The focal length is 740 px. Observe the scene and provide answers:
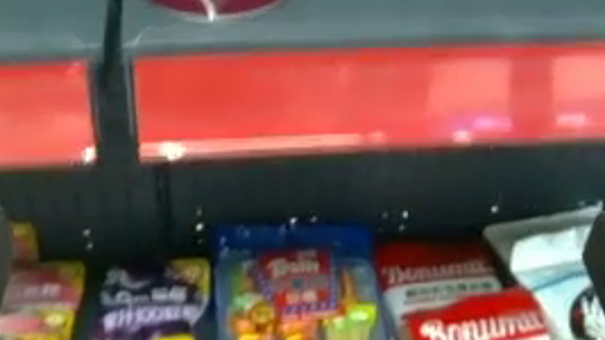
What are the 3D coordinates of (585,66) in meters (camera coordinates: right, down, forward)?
(0.117, -0.041, 0.330)

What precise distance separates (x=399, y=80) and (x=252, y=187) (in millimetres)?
439

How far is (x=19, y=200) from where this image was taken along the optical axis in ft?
2.355

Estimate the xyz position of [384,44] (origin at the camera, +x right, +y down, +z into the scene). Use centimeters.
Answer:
(3.2, -4.9, 31.5)

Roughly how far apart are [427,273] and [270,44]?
48.9cm

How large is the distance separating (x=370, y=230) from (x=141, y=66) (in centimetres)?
51.9

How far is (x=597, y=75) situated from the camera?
0.332 metres

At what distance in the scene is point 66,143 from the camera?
1.008ft

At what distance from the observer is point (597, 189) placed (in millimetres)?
825

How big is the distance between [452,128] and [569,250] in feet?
1.523

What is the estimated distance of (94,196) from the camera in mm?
721

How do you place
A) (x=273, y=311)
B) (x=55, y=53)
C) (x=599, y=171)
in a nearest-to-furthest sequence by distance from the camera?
(x=55, y=53) < (x=273, y=311) < (x=599, y=171)

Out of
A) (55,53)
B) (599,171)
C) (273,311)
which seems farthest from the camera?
(599,171)

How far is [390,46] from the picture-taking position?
316mm

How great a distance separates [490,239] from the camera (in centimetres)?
78.6

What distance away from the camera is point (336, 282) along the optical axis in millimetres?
713

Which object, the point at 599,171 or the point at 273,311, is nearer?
the point at 273,311

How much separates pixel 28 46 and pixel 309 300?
0.440m

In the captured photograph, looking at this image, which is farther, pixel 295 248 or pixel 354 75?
pixel 295 248

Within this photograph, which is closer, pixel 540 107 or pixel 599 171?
pixel 540 107

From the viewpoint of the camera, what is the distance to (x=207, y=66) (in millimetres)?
305

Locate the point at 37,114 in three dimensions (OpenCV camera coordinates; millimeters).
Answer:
(-107, -22, 304)

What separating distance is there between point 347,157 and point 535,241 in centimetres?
19.4
